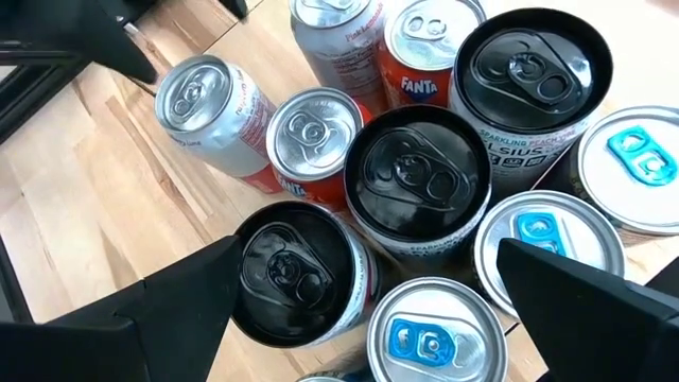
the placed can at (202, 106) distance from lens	21 centimeters
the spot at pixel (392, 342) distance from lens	14 centimeters
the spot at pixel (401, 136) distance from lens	14 centimeters
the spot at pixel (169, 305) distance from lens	7 centimeters
